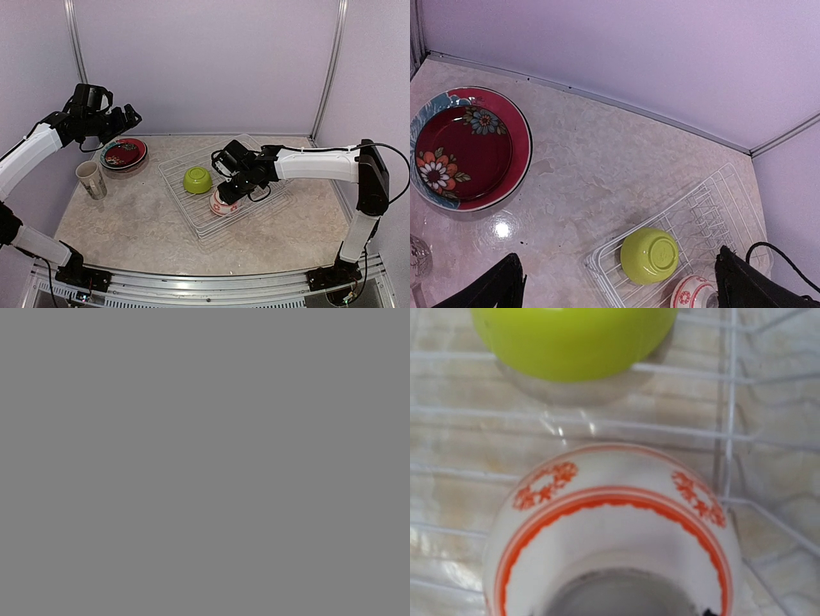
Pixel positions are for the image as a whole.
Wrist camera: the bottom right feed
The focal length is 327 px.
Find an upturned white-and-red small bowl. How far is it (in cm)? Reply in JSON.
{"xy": [615, 513], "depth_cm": 9.7}
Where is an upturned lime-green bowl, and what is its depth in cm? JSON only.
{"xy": [570, 340], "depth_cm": 12.3}
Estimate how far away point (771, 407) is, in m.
0.186
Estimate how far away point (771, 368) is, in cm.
18.7
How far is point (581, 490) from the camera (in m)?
0.103
